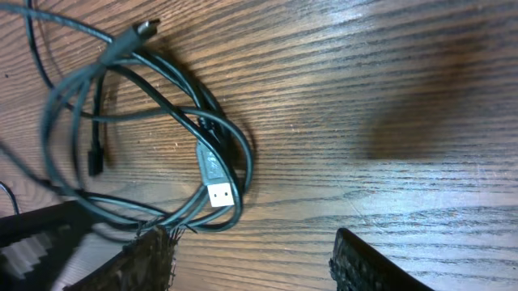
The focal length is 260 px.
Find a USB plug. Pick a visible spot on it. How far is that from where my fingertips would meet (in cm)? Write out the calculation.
Where the fingertips would meet: at (256, 240), depth ≈ 9.5 cm
USB plug: at (214, 180), depth ≈ 14.4 cm
Ahead = object depth − fingertip depth = 14.4 − 9.5 = 4.9 cm
Right of the fingertips ≈ -2.3 cm
Down from the fingertips ≈ -1.5 cm
Straight-line distance = √(ahead² + right² + down²) = √(4.9² + (-2.3)² + (-1.5)²) = 5.6 cm
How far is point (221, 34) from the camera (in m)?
0.12
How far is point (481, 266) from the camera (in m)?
0.11
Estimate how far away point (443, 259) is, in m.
0.12
